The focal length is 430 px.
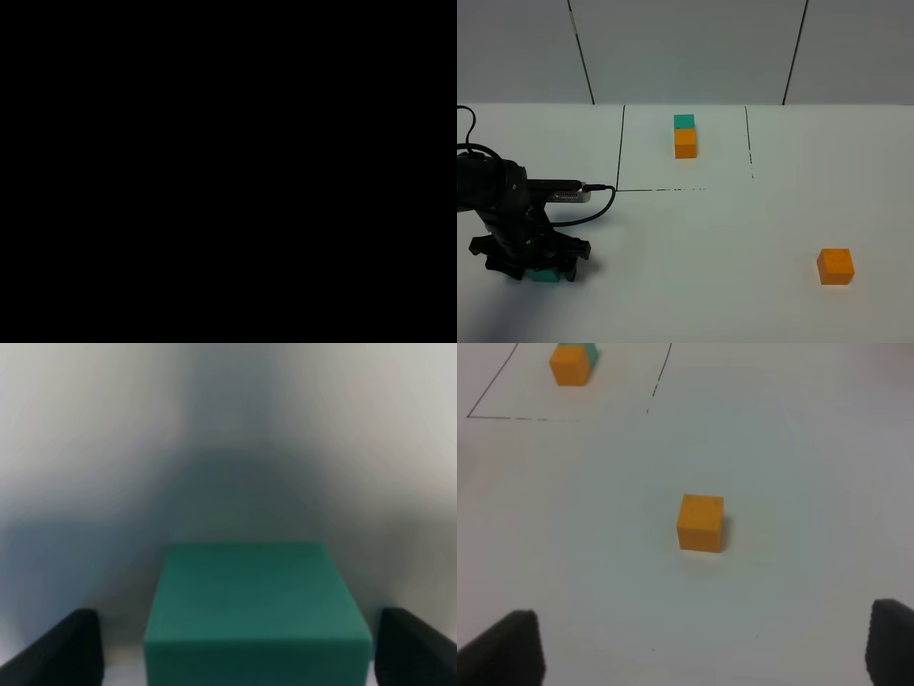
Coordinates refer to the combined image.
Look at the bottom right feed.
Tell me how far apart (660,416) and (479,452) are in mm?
229

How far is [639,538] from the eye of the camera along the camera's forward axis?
16.98 inches

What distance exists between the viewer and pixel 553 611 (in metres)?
0.39

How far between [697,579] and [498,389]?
43.0 centimetres

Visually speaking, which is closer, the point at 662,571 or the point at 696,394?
the point at 662,571

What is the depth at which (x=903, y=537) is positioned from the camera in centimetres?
40.7

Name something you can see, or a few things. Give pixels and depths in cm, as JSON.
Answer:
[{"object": "orange cube", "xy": [700, 521], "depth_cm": 39.0}]

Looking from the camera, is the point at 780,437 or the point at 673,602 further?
the point at 780,437

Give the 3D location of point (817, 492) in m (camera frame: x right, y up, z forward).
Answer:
(0.140, 0.026, 0.451)

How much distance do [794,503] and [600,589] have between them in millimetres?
212

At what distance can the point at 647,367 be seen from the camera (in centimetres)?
62.8

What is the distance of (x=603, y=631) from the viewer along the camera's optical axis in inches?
14.59

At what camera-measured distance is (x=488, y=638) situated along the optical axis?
3.89 inches

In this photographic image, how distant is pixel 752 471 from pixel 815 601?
0.546 feet

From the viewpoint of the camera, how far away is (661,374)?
0.61 meters

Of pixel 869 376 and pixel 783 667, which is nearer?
pixel 783 667

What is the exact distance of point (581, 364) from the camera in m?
0.59

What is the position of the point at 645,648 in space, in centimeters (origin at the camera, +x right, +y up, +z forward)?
(-3.2, -10.9, 35.8)
